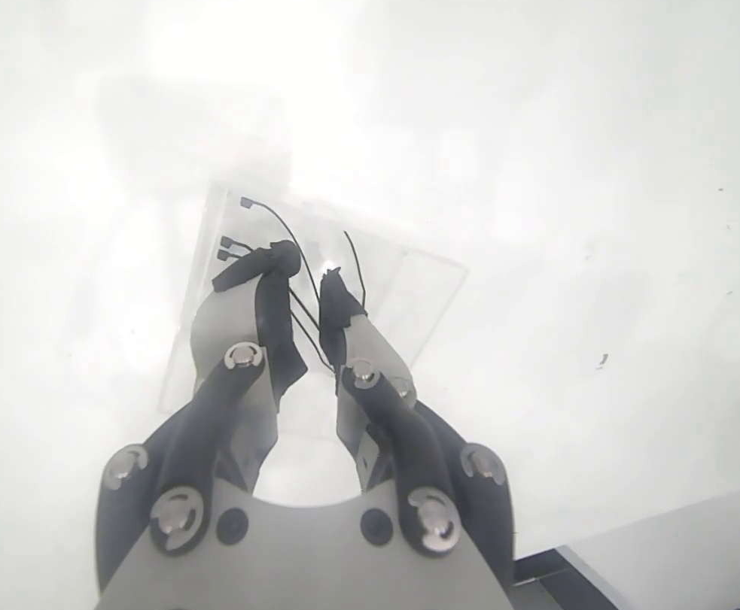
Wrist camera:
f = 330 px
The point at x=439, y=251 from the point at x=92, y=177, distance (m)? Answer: approx. 0.16 meters
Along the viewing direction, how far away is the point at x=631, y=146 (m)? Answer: approx. 0.17 meters
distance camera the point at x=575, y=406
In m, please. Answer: approx. 0.26 meters
